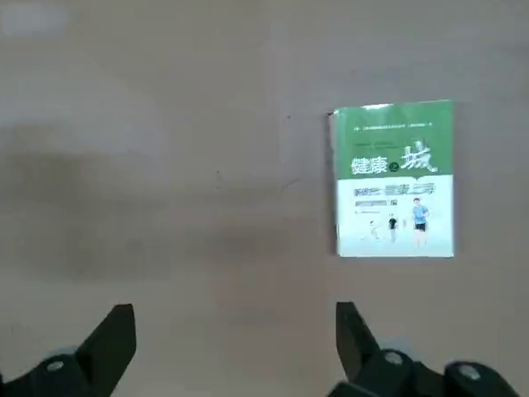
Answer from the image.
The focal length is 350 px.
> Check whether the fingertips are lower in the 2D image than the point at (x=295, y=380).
No.
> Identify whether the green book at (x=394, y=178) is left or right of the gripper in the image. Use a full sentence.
The side of the gripper that the green book at (x=394, y=178) is on is the right.
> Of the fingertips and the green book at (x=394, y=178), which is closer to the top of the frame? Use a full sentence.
The green book at (x=394, y=178) is nearer the top of the frame than the fingertips.
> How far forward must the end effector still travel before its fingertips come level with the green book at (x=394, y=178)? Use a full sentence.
The green book at (x=394, y=178) lies ahead of the gripper tips, along the gripper axis, by 0.384 meters.
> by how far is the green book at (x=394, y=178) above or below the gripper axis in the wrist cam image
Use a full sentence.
To line the gripper up with the green book at (x=394, y=178) in its own frame, it must move 0.018 meters up.
